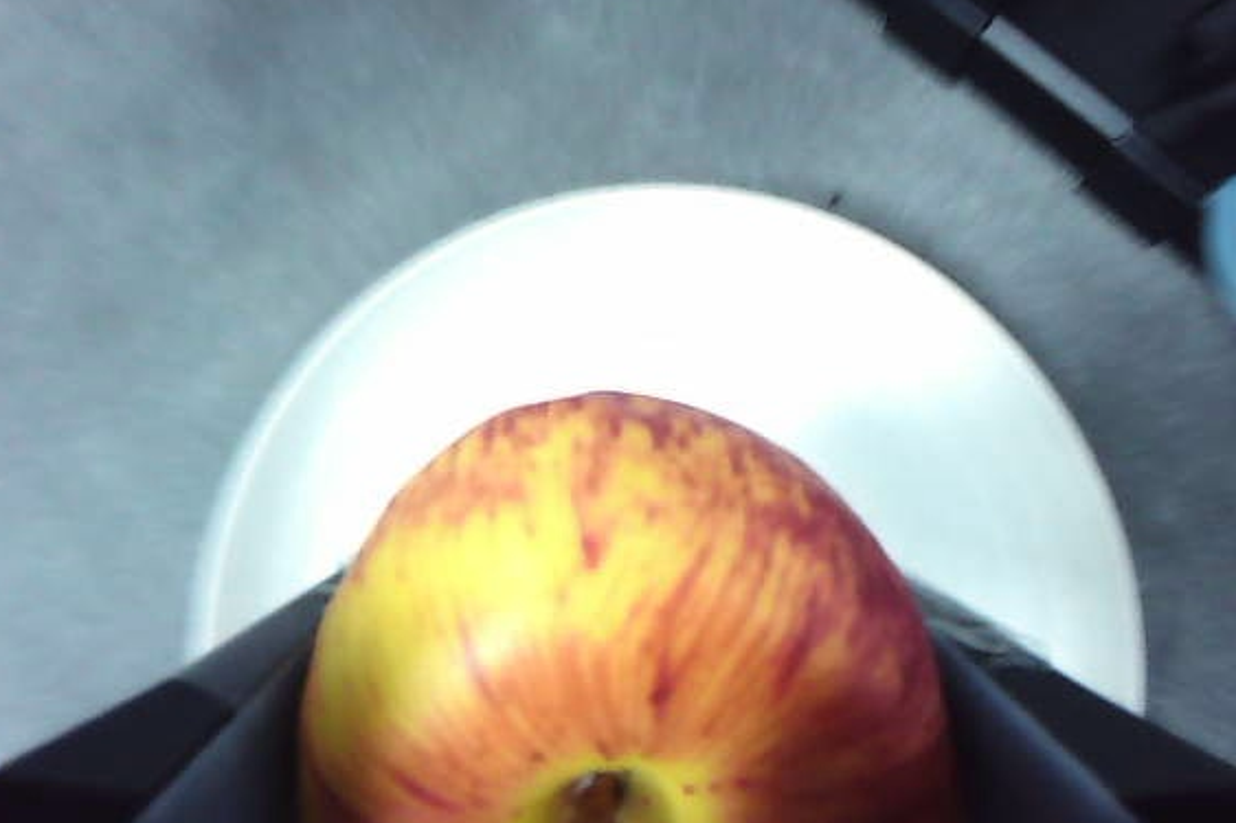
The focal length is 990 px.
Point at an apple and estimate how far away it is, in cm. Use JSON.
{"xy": [618, 626], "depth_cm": 8.4}
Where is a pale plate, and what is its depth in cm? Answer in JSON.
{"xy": [754, 308], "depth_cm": 24.0}
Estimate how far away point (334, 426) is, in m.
0.238
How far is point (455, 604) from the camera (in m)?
0.086
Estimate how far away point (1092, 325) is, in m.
0.245
